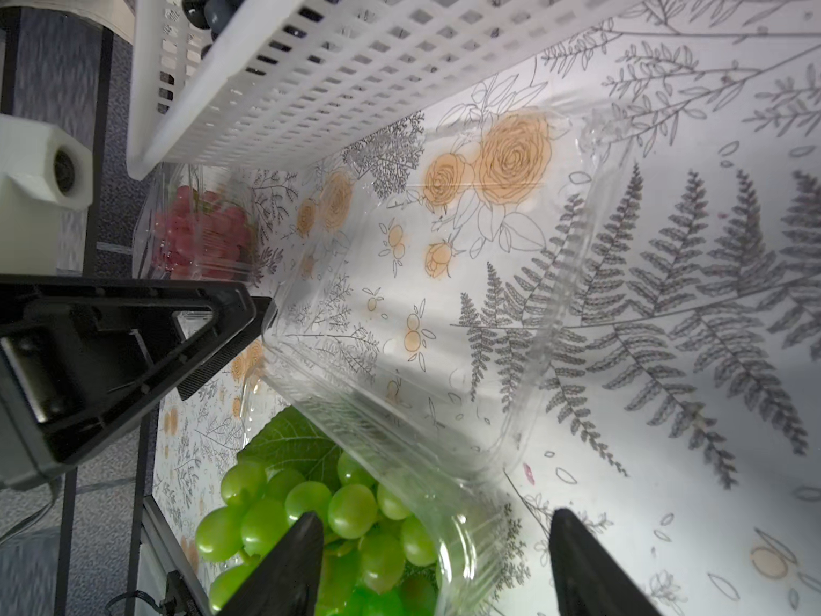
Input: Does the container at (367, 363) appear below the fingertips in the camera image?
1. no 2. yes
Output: 1.
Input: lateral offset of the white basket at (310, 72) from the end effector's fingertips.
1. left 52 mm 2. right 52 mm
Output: 1.
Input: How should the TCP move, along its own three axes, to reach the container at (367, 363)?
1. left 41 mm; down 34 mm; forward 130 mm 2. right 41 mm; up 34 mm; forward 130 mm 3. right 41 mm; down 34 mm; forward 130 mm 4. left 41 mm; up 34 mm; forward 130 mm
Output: 1.
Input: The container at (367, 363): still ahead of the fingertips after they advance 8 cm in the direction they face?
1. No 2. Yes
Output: 2.
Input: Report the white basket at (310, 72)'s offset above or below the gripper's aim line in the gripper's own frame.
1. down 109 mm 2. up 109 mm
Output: 2.
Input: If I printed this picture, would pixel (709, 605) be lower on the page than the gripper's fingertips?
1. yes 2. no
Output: 1.
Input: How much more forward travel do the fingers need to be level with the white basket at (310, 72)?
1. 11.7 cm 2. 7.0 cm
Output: 1.
